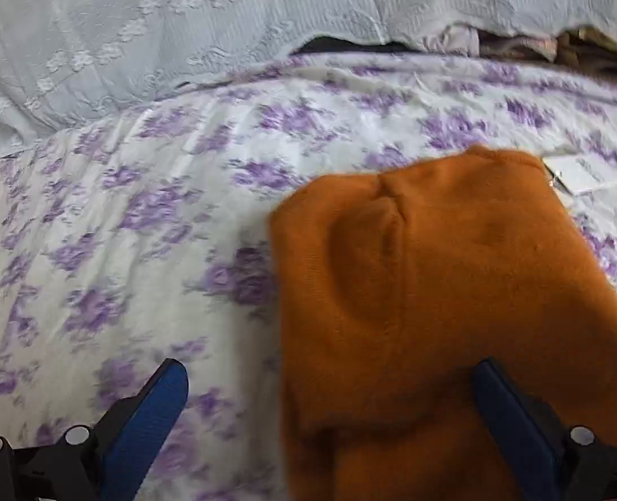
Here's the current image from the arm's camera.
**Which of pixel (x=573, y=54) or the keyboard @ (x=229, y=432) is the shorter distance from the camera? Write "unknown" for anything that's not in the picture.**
unknown

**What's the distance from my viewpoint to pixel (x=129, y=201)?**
26.7 cm

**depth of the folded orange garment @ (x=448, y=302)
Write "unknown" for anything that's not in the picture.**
11.8 cm

